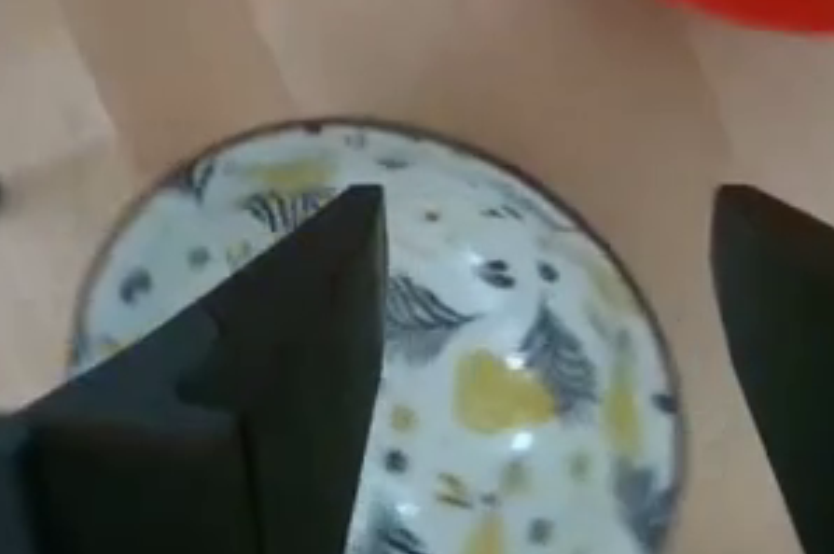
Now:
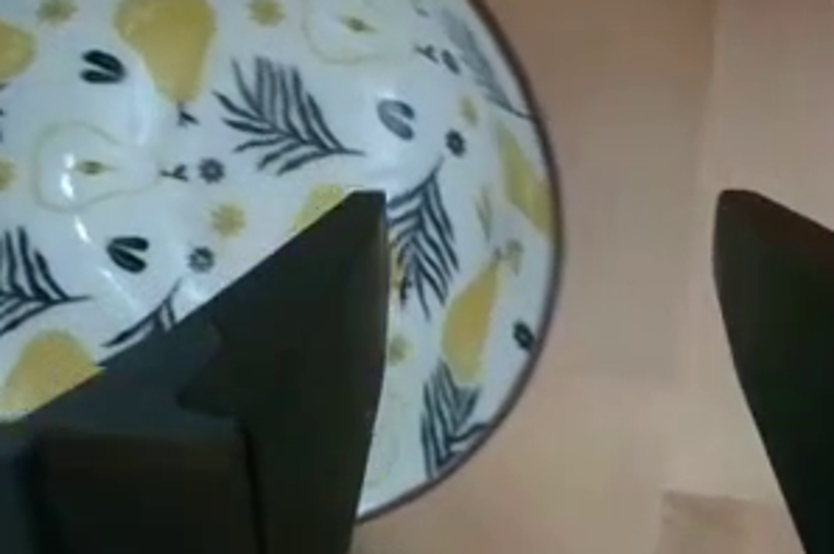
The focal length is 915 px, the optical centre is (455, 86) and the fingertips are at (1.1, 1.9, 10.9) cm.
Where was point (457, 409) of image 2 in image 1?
[639, 489]
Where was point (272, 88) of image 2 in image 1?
[391, 295]
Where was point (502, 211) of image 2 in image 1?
[605, 314]
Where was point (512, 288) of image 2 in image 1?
[640, 376]
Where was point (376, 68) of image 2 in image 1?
[460, 243]
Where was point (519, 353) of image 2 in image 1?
[666, 421]
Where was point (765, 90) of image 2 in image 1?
[780, 136]
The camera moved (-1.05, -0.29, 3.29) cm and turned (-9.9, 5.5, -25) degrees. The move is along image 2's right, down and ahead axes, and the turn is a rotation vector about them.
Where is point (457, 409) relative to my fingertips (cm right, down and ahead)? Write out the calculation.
Match in image 1: (639, 489)
Lens distortion: small
Corrected for the turn = (639, 489) rotated by (9.9, -5.5, 25) degrees = (402, 333)
Disparity in y = 333 - 409 = -76 px
Pixels from centre = 333 - 86 = 247 px
Depth = (focal length * move down - pixels from centre * move ahead) / disparity = (915 * (-0.29) - 247 * 3.29) / (-76) = (-265.35 - 812.63) / (-76) = -1077.98 / (-76) = 14.2 cm
Right of the camera = (x - centre x) * depth / focal length = (457 - 455) * 14.2 / 915 = 0.0 cm
Down from the camera = (y - centre y) * depth / focal length = (409 - 86) * 14.2 / 915 = 5.0 cm
From the fingertips = (right, down, depth) - fingertips = (0.0, 5.0, 14.2) - (1.1, 1.9, 10.9) = (-1.1, 3.1, 3.3) cm
If I closed now, would that point be between the fingertips? no
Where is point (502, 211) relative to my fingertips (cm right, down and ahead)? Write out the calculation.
Match in image 1: (605, 314)
Lens distortion: small
Corrected for the turn = (605, 314) rotated by (9.9, -5.5, 25) degrees = (443, 177)
Disparity in x = 443 - 502 = -59 px
Pixels from centre = 443 - 455 = -12 px
Depth = (focal length * move right - pixels from centre * move ahead) / disparity = (915 * (-1.05) - (-12) * 3.29) / (-59) = (-960.75 - (-39.48)) / (-59) = -921.27 / (-59) = 15.6 cm
Right of the camera = (x - centre x) * depth / focal length = (502 - 455) * 15.6 / 915 = 0.8 cm
Down from the camera = (y - centre y) * depth / focal length = (211 - 86) * 15.6 / 915 = 2.1 cm
From the fingertips = (right, down, depth) - fingertips = (0.8, 2.1, 15.6) - (1.1, 1.9, 10.9) = (-0.3, 0.2, 4.7) cm
If I closed now, would that point be between the fingertips? no
